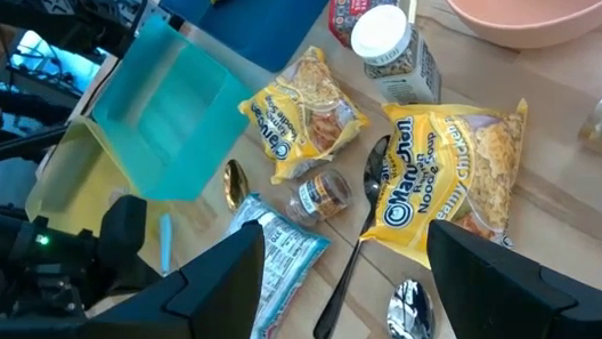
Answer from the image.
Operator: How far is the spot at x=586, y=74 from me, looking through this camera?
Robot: 28.4 centimetres
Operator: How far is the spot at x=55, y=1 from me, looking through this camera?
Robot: 53.6 centimetres
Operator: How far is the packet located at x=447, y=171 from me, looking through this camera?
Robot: 26.6 centimetres
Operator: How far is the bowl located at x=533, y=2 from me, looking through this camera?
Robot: 31.6 centimetres
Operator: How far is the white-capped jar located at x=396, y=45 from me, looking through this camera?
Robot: 26.7 centimetres
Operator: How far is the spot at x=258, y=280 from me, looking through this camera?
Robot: 9.6 centimetres
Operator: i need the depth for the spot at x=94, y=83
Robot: 76.9 centimetres
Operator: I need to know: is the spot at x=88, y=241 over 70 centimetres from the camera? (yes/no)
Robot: No
